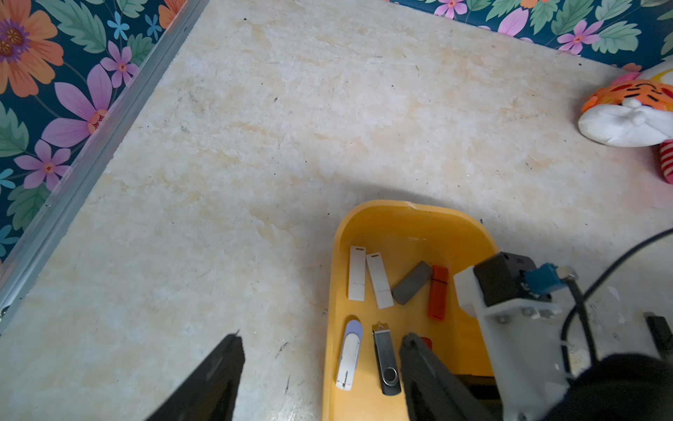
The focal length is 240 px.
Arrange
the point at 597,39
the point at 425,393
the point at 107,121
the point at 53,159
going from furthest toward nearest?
the point at 597,39 > the point at 107,121 > the point at 53,159 > the point at 425,393

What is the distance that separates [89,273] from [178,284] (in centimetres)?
9.3

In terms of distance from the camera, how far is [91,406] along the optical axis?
0.213 metres

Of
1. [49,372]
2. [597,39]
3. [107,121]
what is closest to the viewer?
[49,372]

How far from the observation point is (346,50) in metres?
0.389

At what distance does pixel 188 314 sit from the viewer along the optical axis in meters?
0.243

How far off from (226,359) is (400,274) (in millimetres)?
227

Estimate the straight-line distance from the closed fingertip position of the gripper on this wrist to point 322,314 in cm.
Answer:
16.8

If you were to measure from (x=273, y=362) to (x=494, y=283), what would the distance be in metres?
0.207

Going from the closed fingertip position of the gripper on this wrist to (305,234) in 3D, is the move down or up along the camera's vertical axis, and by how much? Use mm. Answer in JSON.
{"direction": "up", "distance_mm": 24}

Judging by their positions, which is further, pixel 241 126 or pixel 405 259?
pixel 241 126

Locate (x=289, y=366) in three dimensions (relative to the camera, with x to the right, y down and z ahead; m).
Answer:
(-0.038, 0.145, 0.235)

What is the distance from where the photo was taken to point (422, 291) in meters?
0.269

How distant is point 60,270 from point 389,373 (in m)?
0.355

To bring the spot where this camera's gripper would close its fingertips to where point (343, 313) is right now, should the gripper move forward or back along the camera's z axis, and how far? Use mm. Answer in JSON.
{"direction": "forward", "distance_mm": 158}

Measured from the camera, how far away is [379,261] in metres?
0.269

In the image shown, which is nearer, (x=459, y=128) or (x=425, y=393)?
(x=425, y=393)

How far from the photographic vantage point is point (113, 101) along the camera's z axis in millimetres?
345

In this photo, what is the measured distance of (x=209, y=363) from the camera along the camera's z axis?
76 mm

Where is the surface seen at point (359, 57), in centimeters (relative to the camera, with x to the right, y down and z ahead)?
(5.2, -23.6, 38.7)

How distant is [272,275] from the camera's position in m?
0.262

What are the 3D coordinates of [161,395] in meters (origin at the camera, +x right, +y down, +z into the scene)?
(-0.155, 0.162, 0.220)

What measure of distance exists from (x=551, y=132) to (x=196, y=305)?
55.2 cm

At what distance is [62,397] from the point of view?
0.701 feet

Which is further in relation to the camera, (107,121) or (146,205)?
(107,121)

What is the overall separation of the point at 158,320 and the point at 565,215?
20.46 inches

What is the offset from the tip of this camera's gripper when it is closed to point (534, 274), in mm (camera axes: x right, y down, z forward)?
(135, -11, 58)
